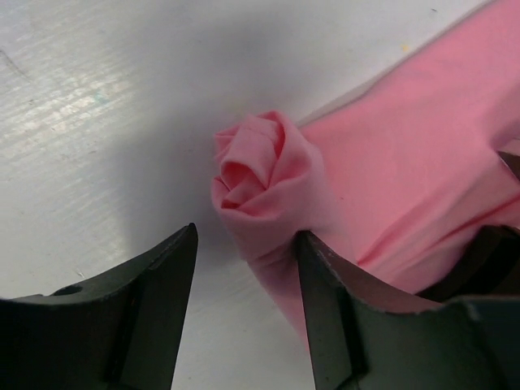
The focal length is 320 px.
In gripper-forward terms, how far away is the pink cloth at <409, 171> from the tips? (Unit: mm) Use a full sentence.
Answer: The pink cloth at <409, 171> lies ahead of the gripper tips, along the gripper axis, by 45 mm.
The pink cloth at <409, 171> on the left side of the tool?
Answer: No.
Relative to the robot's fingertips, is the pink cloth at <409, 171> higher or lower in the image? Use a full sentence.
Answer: The pink cloth at <409, 171> is higher in the image.
